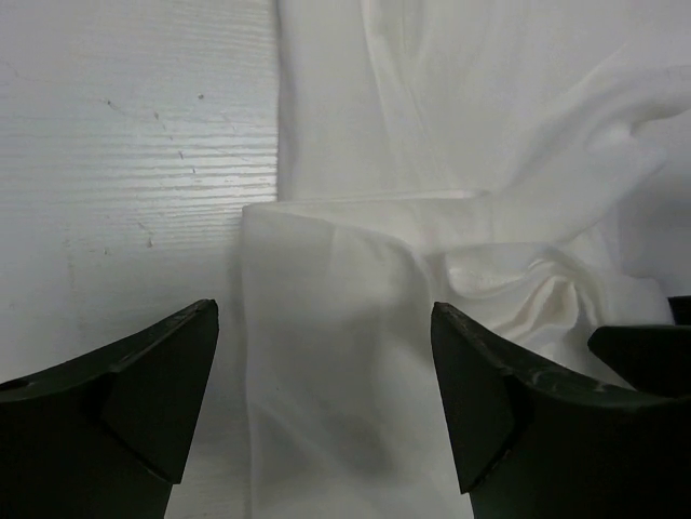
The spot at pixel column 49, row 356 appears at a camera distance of seventeen centimetres.
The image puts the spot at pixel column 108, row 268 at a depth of eighteen centimetres.
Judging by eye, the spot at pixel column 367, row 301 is twenty centimetres from the camera.
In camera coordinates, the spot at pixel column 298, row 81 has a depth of nineteen centimetres.
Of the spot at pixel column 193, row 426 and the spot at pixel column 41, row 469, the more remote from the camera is the spot at pixel column 193, row 426.
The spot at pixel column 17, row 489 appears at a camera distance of six centimetres.
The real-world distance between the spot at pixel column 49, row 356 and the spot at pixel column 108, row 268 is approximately four centimetres.
